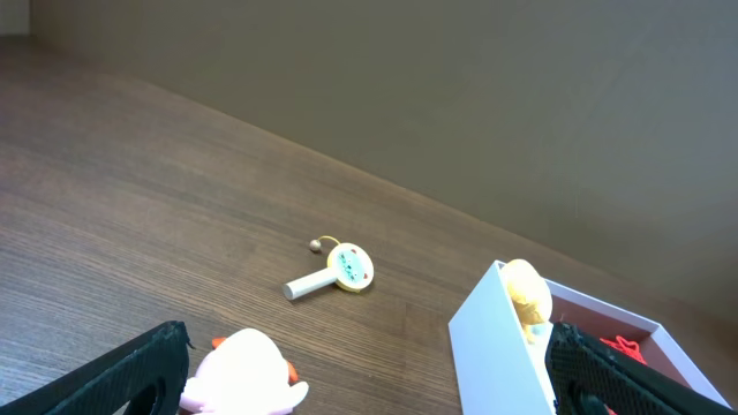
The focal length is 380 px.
How far off is the yellow disc rattle @ x=349, y=270 from the hand's fingertips? Report lengths in mm. Answer in JSON.
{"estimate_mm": 275}
What translation, sideways and vertical only, points the jaws at the pink toy @ x=239, y=384? Report lengths in mm. Answer in JSON. Count right and up as positive.
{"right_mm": -72, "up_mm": -107}
What distance separates the pink toy @ x=239, y=384 from the camera? Report lengths in mm. Answer in JSON.
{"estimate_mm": 207}
